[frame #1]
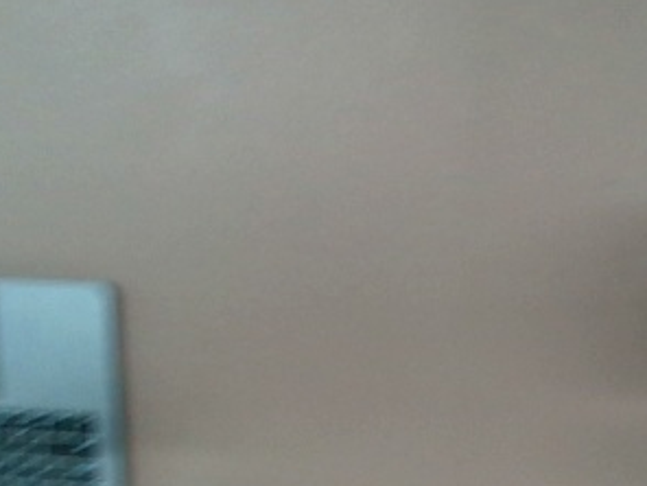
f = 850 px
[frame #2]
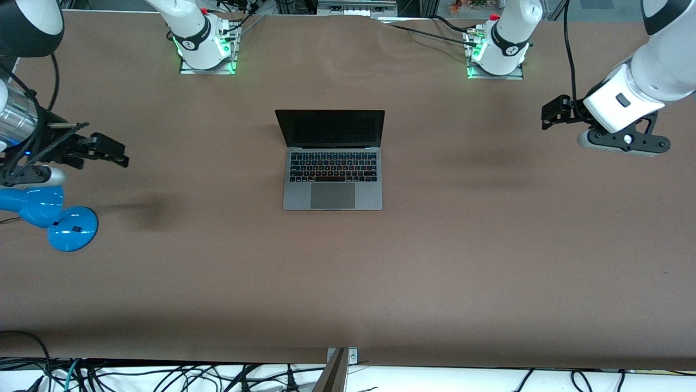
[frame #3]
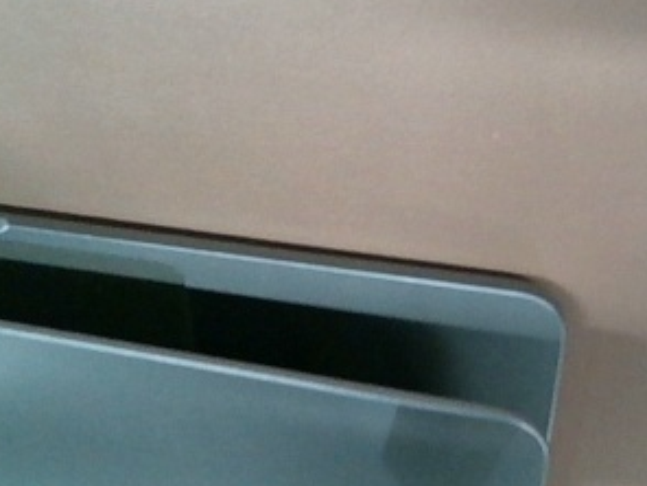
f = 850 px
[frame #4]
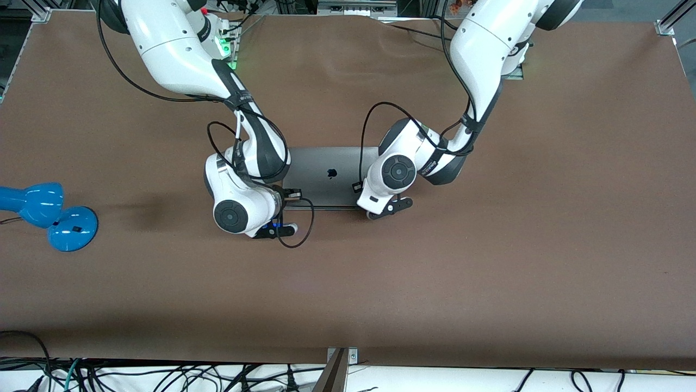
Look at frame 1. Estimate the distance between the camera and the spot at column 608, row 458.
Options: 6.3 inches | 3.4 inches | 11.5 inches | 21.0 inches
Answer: 21.0 inches
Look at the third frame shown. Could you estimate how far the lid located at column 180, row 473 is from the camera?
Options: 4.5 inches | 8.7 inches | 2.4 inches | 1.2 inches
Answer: 8.7 inches
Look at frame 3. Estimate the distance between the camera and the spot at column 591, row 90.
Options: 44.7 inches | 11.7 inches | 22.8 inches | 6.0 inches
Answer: 6.0 inches
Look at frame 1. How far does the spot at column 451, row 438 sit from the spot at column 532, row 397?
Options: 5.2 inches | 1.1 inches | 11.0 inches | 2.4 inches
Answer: 2.4 inches
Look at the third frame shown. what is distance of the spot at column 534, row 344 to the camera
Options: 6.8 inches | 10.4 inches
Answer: 6.8 inches
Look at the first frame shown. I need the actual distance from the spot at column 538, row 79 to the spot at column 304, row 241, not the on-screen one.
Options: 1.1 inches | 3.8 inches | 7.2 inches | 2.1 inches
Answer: 7.2 inches
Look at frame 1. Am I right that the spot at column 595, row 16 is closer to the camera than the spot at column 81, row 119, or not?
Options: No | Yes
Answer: Yes
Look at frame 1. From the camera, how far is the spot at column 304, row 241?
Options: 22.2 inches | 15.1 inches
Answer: 22.2 inches
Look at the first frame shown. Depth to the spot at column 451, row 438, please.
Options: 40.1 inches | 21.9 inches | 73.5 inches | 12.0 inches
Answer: 21.9 inches
